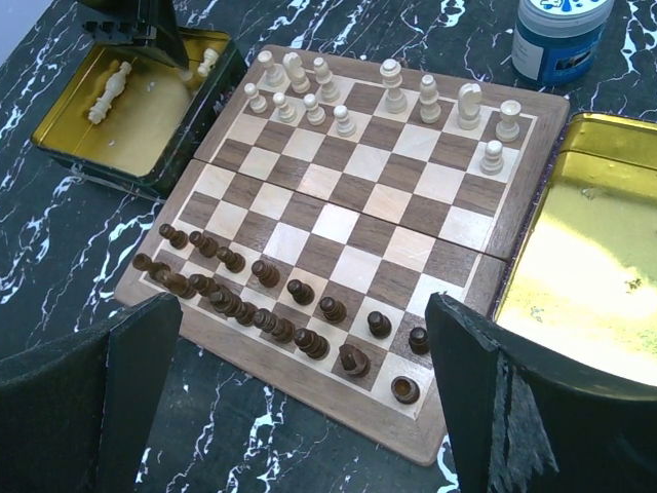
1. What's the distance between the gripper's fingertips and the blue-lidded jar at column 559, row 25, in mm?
I estimate 305mm.
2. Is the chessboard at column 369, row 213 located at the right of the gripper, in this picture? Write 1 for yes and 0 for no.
1
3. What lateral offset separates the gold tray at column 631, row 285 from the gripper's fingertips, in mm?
From here, 215mm to the right.
